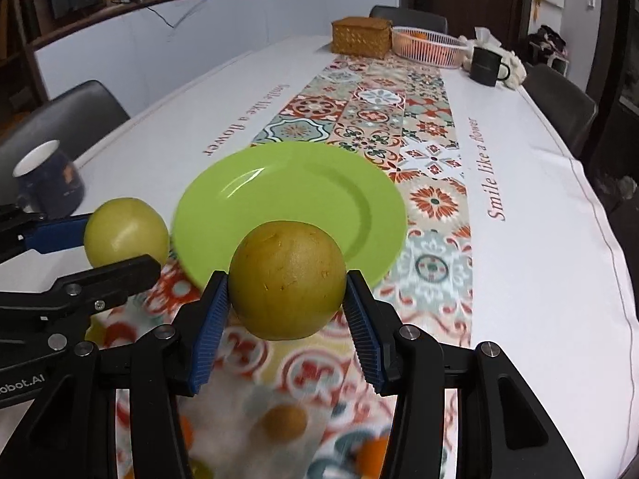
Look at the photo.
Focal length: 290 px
### I'd like to know which is nearer the camera: the patterned runner at 387,110 or the fruit at 288,271.
The fruit.

### How broad is the fruit at 288,271? No need to be exact.
About 43 millimeters.

### Depth estimate for the dark blue mug at 49,182, please. No need to be exact.
About 259 millimeters.

### Any idea how far the patterned runner at 387,110 is from the green plate at 324,186? No need to be exact.
About 242 millimeters.

